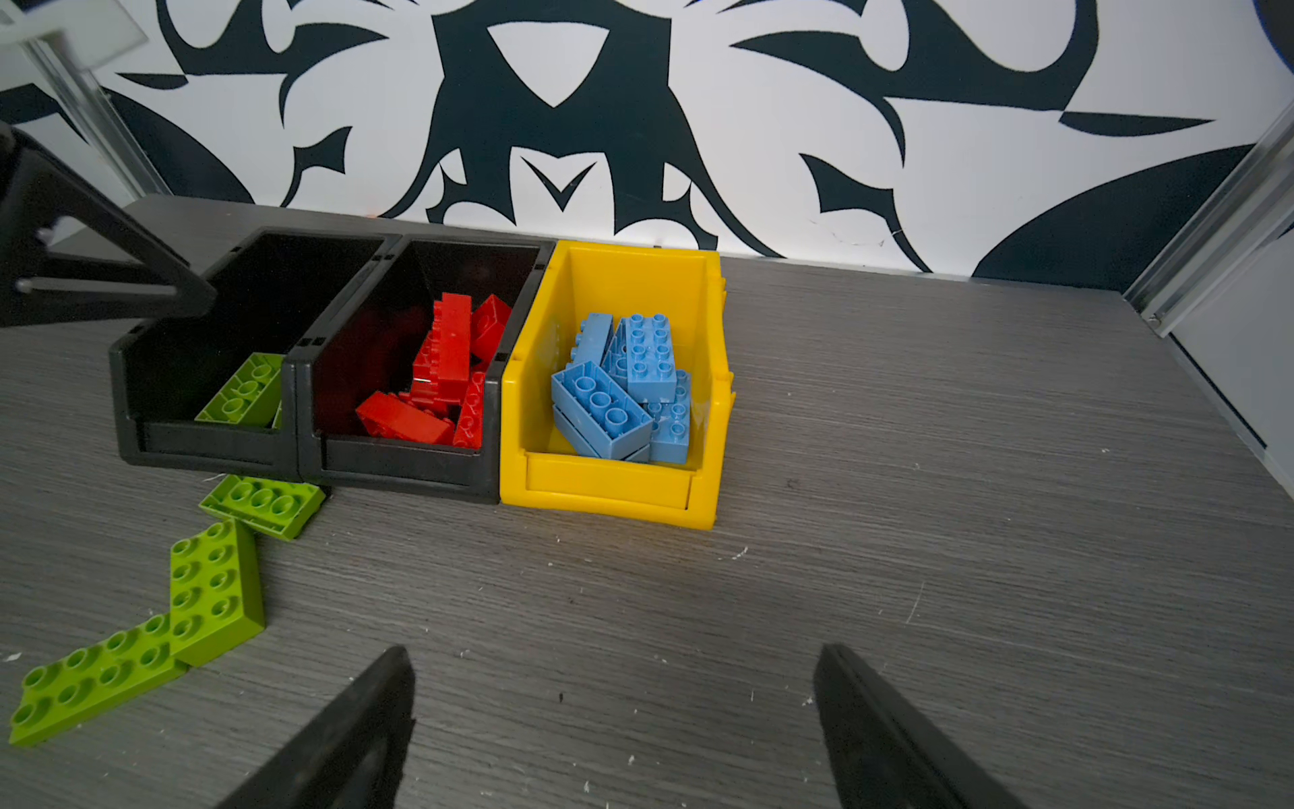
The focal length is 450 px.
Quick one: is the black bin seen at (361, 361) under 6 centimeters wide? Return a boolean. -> false
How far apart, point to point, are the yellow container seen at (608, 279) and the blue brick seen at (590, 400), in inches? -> about 4.2 inches
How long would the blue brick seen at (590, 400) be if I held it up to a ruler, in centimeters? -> about 6.8 centimeters
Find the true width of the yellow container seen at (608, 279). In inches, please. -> about 4.7 inches
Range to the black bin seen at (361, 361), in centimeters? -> about 29.2 centimeters
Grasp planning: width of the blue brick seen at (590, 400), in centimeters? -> about 3.7 centimeters
